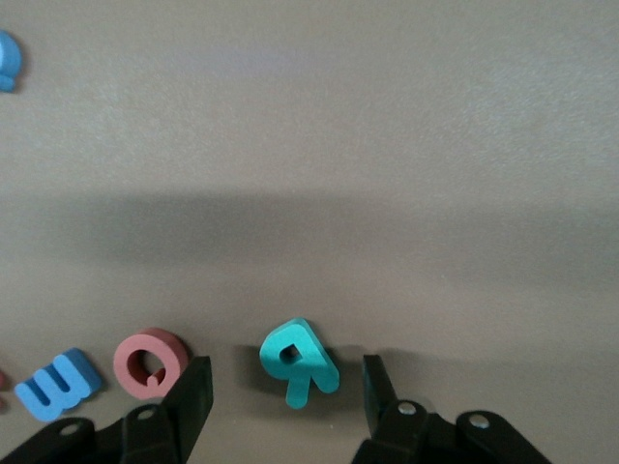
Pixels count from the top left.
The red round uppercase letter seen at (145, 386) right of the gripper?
no
